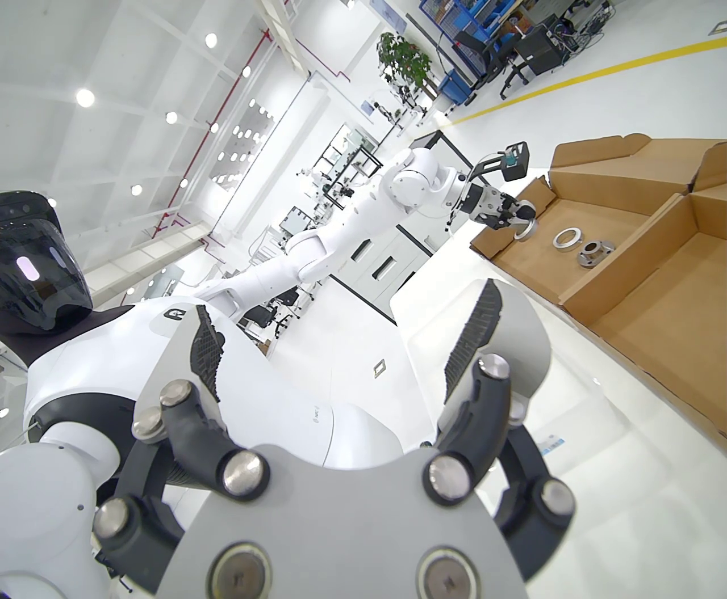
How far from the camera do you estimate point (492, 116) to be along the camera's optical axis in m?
3.361

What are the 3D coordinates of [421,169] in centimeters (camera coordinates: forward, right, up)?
(51.1, 13.3, 23.1)

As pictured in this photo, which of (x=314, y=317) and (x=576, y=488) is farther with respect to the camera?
(x=314, y=317)

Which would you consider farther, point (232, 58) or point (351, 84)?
point (351, 84)

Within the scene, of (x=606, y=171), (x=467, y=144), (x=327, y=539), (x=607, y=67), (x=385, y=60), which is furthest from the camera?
(x=385, y=60)

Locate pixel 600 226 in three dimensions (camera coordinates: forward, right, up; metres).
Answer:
(0.465, 0.453, 0.117)

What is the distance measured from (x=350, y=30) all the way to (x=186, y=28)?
2775mm

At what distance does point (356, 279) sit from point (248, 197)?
5.592 m

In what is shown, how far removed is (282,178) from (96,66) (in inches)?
129.75

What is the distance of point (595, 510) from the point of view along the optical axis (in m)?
0.262

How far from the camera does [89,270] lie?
494.9cm

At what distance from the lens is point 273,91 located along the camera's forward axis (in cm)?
552.9

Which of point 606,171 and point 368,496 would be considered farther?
point 606,171

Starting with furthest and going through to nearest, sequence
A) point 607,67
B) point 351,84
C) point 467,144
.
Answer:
point 351,84 → point 467,144 → point 607,67

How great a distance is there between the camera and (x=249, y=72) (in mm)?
5259

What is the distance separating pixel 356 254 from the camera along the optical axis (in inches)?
45.48

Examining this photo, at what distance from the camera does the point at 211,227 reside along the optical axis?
237.56 inches

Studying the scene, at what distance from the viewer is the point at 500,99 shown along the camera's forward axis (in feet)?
10.990

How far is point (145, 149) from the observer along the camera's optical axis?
4.452 m

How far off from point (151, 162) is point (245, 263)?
2460mm

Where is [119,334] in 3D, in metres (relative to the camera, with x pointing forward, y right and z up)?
(0.381, -0.328, -0.062)

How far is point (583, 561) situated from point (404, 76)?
5.454m

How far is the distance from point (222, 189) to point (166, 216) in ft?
4.591
